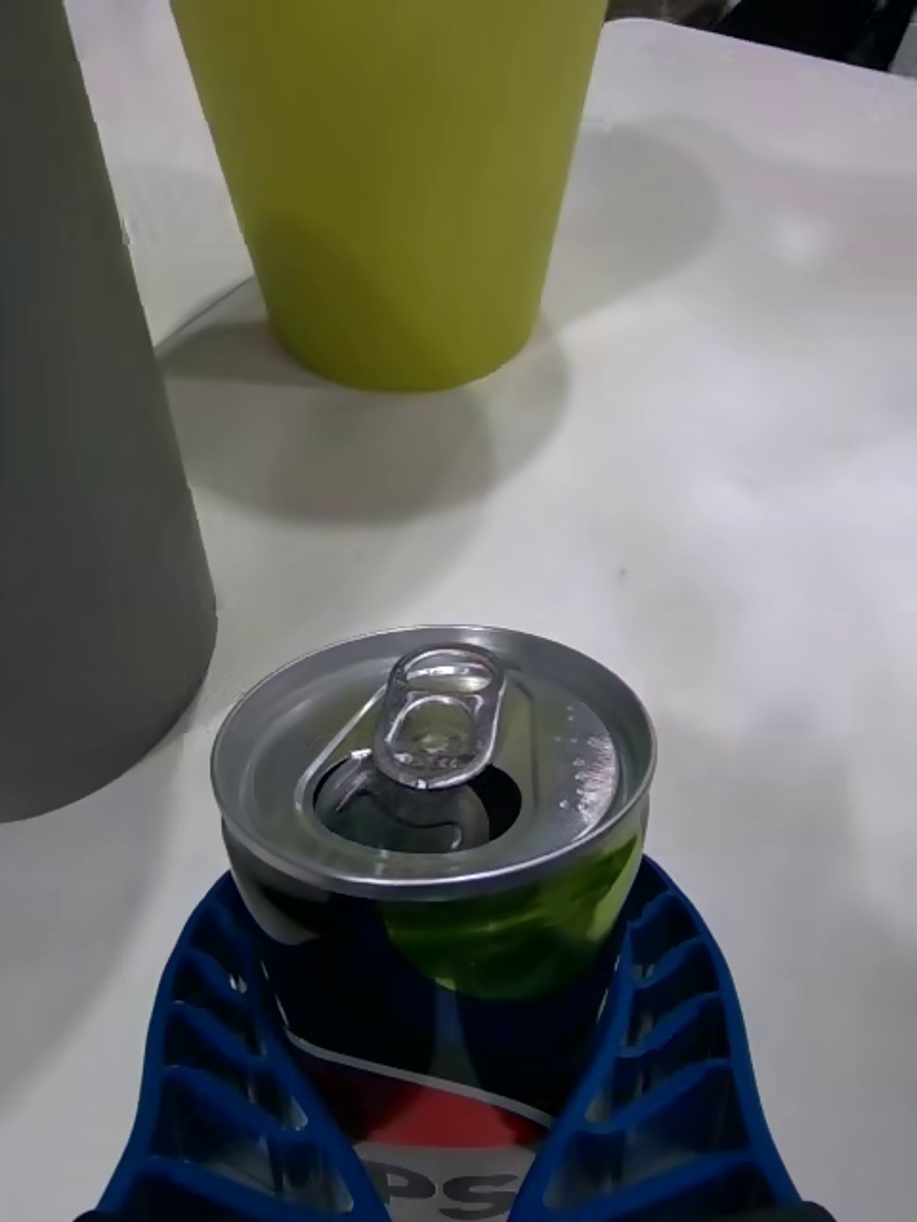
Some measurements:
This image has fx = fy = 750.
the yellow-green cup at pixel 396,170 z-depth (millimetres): 295
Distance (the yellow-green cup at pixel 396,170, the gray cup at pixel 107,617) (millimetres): 207
